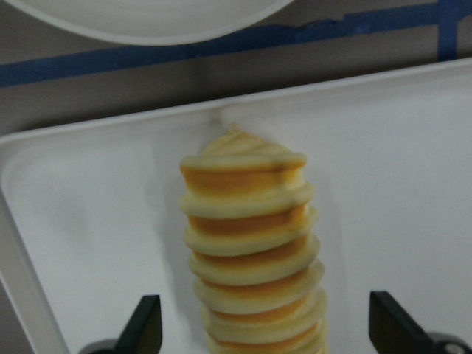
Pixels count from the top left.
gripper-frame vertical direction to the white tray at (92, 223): up
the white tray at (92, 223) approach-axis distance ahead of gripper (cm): 2.9
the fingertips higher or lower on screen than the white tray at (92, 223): lower
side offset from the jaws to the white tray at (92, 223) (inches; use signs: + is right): -3.6
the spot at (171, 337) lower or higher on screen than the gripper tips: lower
